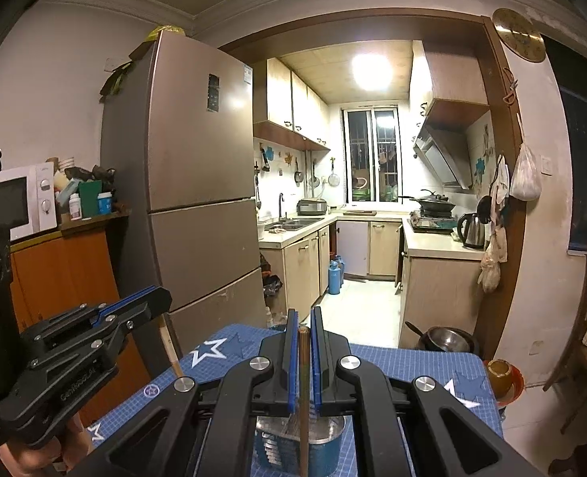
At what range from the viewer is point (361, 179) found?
3.24m

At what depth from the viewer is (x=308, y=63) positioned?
1.85 metres

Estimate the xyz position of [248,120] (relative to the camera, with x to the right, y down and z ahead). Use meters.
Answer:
(-0.215, -0.560, 1.056)

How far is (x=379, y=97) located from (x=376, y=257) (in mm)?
2073

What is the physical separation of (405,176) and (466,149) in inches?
56.56

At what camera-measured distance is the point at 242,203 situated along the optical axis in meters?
1.08

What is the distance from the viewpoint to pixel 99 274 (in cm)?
70.8

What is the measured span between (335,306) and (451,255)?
138.1 cm

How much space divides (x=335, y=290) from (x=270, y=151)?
1651mm

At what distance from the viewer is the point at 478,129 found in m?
1.23

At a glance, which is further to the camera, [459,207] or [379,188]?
[379,188]

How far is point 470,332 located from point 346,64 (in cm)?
243.4

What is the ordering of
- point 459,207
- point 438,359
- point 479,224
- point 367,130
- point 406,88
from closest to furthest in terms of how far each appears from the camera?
point 438,359, point 479,224, point 459,207, point 406,88, point 367,130

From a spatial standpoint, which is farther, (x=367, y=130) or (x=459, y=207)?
(x=367, y=130)

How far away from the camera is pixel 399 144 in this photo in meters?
2.91

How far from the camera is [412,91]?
199.5 cm

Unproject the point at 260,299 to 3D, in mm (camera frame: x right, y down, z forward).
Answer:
(-169, 315, 1239)

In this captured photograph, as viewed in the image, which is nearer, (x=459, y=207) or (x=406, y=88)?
(x=459, y=207)

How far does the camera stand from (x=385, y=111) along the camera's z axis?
9.393 feet

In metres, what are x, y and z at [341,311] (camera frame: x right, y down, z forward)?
(0.452, 0.689, 2.221)

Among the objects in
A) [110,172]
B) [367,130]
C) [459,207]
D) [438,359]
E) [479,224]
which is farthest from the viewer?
[367,130]

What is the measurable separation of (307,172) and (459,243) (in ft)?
7.63

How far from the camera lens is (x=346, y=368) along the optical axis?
7.3 cm
